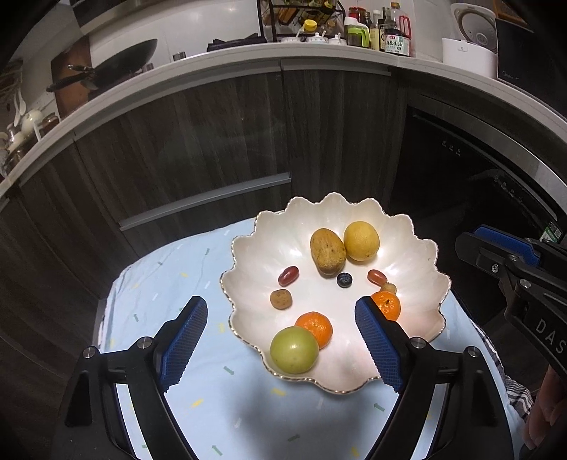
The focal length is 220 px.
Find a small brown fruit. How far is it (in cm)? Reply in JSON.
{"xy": [281, 298], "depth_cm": 26.6}
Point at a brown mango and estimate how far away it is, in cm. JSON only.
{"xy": [327, 256], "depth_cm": 29.4}
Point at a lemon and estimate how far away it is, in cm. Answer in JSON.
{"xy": [361, 241], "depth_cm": 28.8}
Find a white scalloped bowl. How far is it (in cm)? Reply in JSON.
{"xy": [418, 268], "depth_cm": 26.0}
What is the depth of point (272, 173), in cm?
62.3
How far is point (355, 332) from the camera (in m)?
0.243
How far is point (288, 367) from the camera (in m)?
0.174
